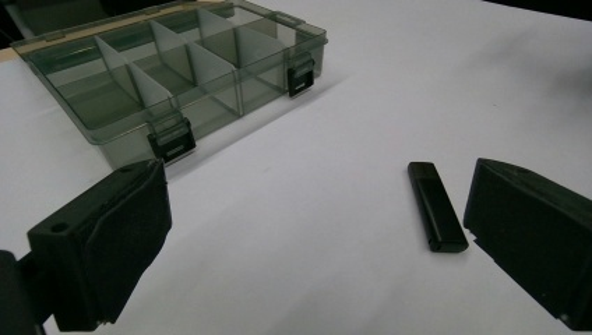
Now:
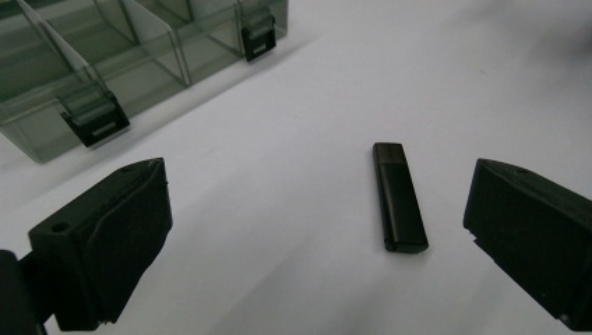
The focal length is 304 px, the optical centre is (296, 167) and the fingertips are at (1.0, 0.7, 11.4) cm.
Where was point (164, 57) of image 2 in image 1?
[222, 93]
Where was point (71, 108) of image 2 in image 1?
[157, 130]
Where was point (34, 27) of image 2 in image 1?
[109, 69]
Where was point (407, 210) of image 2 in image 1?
[444, 215]
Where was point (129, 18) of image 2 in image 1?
[191, 62]
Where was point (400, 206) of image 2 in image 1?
[439, 212]
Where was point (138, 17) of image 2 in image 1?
[202, 60]
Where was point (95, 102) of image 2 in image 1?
[174, 126]
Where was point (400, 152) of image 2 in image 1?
[432, 170]
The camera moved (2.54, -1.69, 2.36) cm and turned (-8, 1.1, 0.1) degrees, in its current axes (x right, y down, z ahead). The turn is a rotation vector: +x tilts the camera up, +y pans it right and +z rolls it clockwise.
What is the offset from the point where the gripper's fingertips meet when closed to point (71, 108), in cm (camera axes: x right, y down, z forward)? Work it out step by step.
In image 1: (157, 130)
Lens distortion: small
With the camera's turn undone = (157, 130) rotated by (8, -1.1, -0.1) degrees = (146, 86)
Shift in x = 146 − 71 = 75 px
Pixels from centre = 146 − 296 = -150 px
Depth = (focal length × move right − pixels from centre × move ahead) / shift = (304 × 2.54 − (-150) × 2.36) / 75 = (772.16 − (-354)) / 75 = 1126.16 / 75 = 15.0 cm
Right of the camera = (x − centre x) × depth / focal length = (71 − 296) × 15.0 / 304 = -11.1 cm
Down from the camera = (y − centre y) × depth / focal length = (108 − 167) × 15.0 / 304 = -2.9 cm
From the fingertips = (right, down, depth) − fingertips = (-11.1, -2.9, 15.0) − (1.0, 0.7, 11.4) = (-12.1, -3.6, 3.6) cm
Between the fingers? no
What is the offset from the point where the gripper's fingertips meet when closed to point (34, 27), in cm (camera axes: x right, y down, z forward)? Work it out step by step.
In image 1: (109, 69)
Lens distortion: small
With the camera's turn undone = (109, 69) rotated by (8, -1.1, -0.1) degrees = (89, 18)
Shift in x = 89 − 34 = 55 px
Pixels from centre = 89 − 296 = -207 px
Depth = (focal length × move right − pixels from centre × move ahead) / shift = (304 × 2.54 − (-207) × 2.36) / 55 = (772.16 − (-488.52)) / 55 = 1260.68 / 55 = 22.9 cm
Right of the camera ≈ -19.9 cm
Down from the camera ≈ -10.7 cm
From the fingertips = (right, down, depth) − fingertips = (-19.9, -10.7, 22.9) − (1.0, 0.7, 11.4) = (-20.9, -11.4, 11.5) cm
Between the fingers? no
